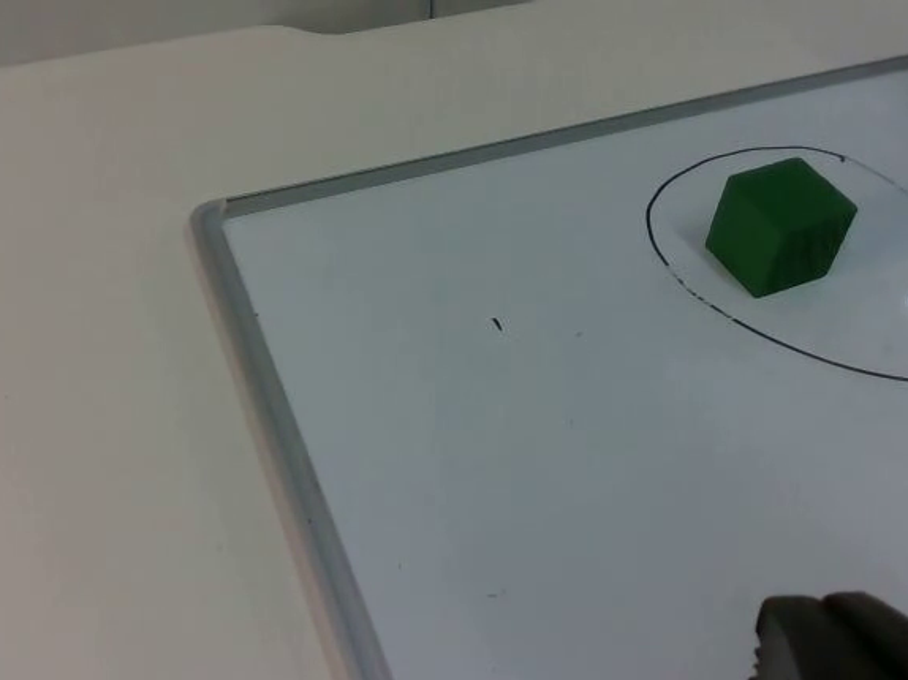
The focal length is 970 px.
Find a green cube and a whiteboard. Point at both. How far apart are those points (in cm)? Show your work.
Green cube: at (780, 222), depth ≈ 51.0 cm
Whiteboard: at (563, 451), depth ≈ 47.1 cm
Difference in the image plane ≈ 16.6 cm
Depth difference = 51.0 - 47.1 = 3.9 cm
Straight-line distance = √(difference in the image plane² + depth difference²) = √(16.6² + 3.9²) = 17.1 cm
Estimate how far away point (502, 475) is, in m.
0.461
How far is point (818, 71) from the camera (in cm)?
69.8
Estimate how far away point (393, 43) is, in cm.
70.6
